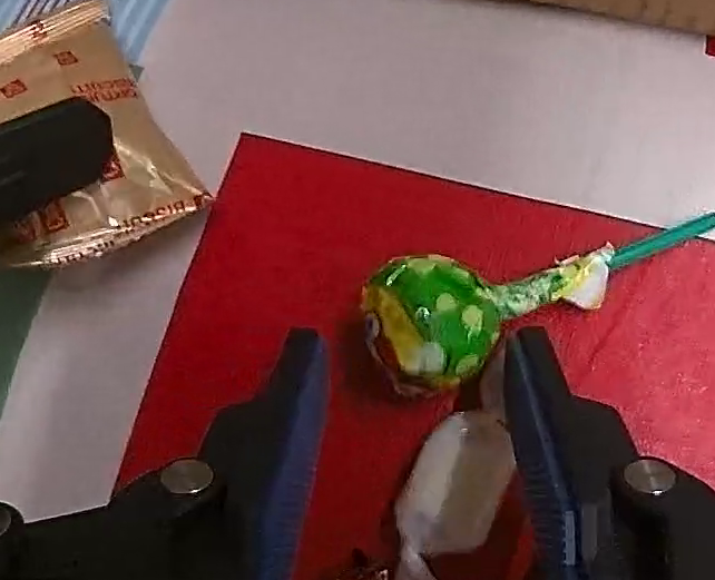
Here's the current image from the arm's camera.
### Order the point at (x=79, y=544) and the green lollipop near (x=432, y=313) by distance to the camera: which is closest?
point at (x=79, y=544)

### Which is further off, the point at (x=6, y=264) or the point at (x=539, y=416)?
point at (x=6, y=264)

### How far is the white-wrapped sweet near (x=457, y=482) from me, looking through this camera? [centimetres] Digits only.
12.3

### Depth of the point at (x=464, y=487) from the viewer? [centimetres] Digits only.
12.4

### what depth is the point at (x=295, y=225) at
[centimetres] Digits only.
15.1

